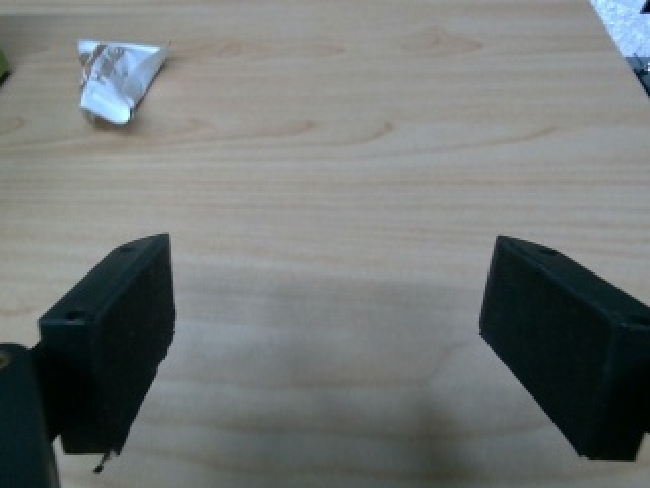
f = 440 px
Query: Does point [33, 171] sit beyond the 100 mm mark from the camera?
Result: Yes
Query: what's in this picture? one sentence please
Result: two black gripper fingers are spread open over a light wooden surface, with a small crumpled white and brown packet lying near the far left.
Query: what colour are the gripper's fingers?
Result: the gripper's fingers are black.
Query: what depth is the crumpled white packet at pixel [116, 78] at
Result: Looks like 185 mm.
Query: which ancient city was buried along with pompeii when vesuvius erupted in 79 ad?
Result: herculaneum
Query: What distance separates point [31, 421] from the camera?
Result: Roughly 49 mm from the viewpoint.
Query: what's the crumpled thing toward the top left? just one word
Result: packet
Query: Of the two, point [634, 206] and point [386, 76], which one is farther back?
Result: Farther: point [386, 76]
